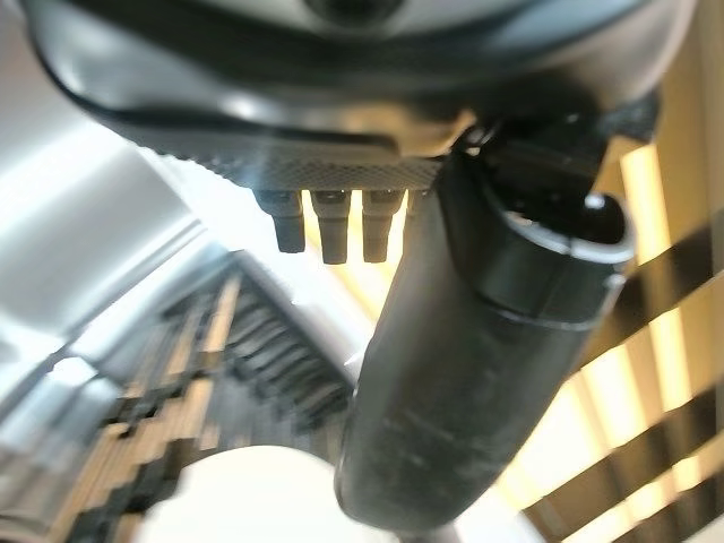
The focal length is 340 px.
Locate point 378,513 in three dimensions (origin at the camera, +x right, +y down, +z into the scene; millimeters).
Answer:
(0, 56, 85)

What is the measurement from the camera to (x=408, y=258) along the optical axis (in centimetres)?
6.2

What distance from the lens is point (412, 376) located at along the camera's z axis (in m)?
0.064

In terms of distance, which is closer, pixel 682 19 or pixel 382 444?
pixel 682 19

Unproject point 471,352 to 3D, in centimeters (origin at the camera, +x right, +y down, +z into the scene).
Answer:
(1.5, 1.1, 5.6)

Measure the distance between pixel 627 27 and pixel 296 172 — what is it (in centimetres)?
5.7

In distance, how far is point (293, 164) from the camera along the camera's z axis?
0.218ft

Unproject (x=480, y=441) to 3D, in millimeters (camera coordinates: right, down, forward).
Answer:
(20, 30, 65)

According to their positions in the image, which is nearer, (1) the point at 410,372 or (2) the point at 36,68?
(1) the point at 410,372

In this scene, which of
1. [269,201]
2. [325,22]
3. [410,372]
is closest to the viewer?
[325,22]

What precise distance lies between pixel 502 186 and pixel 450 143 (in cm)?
1.1

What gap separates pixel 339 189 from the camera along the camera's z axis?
0.086m

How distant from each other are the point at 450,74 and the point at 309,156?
0.093ft

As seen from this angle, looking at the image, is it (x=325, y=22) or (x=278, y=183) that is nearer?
(x=325, y=22)

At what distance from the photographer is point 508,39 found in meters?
0.040

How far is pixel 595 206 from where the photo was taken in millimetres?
57

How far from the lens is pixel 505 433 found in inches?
2.52

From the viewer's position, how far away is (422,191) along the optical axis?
79mm

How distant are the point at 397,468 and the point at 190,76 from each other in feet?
0.258

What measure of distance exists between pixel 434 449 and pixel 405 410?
0.010 metres

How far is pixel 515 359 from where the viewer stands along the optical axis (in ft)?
0.180

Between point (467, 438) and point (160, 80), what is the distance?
7.5cm

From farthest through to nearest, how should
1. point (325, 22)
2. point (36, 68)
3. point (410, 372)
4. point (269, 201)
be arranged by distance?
point (36, 68) → point (269, 201) → point (410, 372) → point (325, 22)
